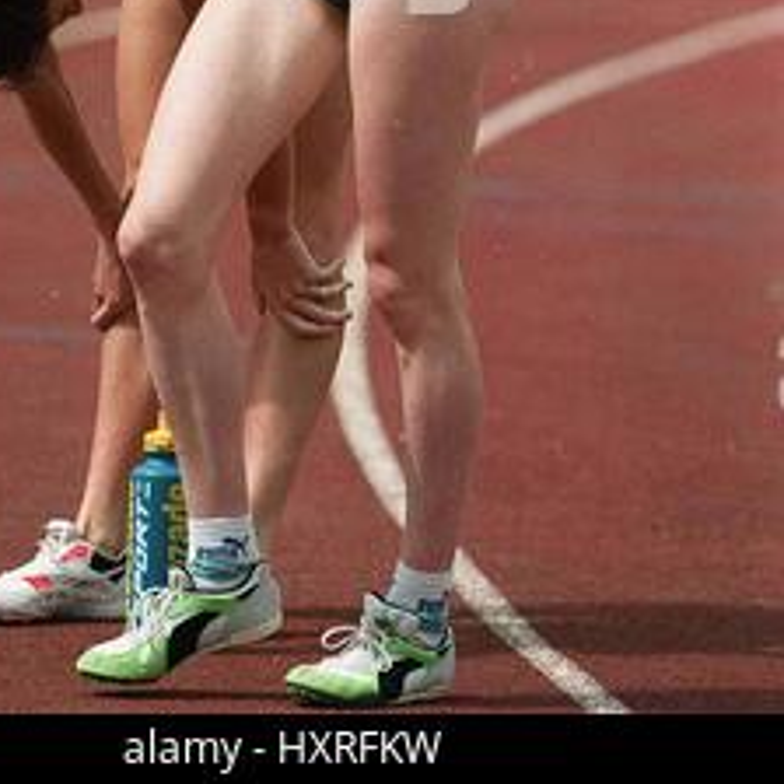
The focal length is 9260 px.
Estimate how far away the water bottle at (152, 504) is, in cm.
1542.2
